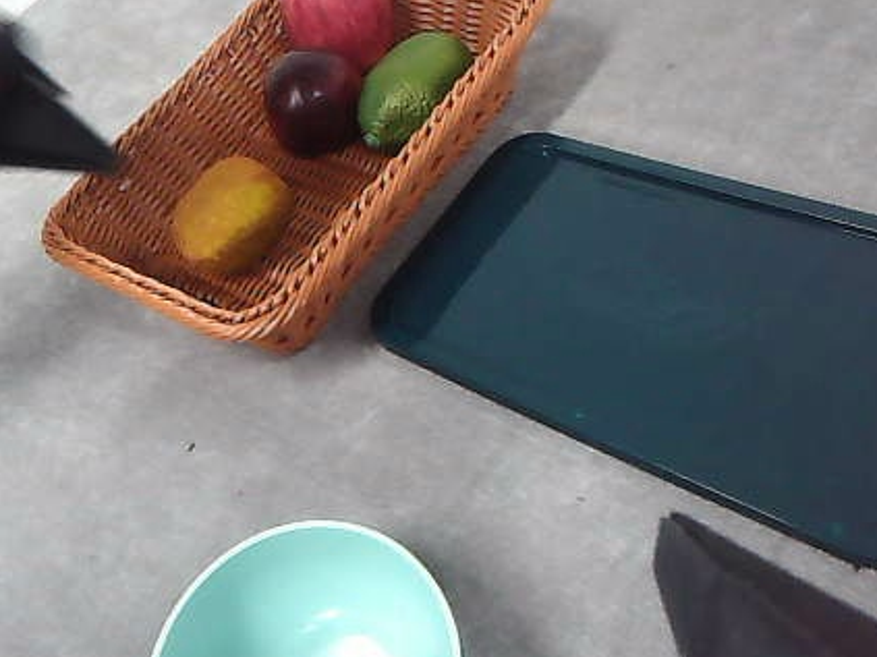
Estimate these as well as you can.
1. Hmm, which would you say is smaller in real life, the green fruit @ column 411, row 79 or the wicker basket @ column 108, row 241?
The green fruit
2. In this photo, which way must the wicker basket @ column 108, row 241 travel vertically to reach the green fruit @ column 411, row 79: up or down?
Up
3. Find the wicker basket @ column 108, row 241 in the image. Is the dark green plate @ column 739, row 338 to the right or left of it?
Right
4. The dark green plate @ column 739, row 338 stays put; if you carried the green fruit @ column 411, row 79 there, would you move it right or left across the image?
Right
